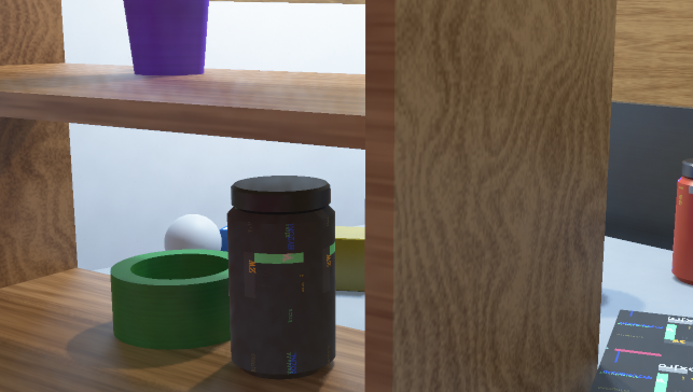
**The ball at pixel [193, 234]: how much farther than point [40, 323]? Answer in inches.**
7

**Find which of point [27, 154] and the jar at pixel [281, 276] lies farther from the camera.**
point [27, 154]

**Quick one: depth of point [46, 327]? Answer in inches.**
28

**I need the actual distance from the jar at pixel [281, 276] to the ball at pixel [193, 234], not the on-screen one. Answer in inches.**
13

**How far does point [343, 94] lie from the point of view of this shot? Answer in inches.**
18

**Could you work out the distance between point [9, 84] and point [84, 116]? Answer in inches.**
5

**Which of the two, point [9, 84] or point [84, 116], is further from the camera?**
point [9, 84]

